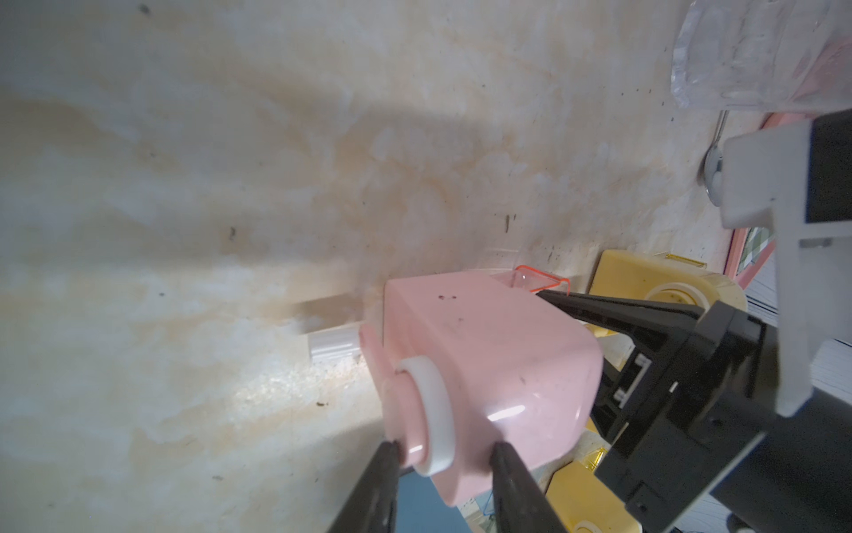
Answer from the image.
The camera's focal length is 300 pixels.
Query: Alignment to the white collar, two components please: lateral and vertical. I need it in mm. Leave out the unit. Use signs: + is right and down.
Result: -1, -16
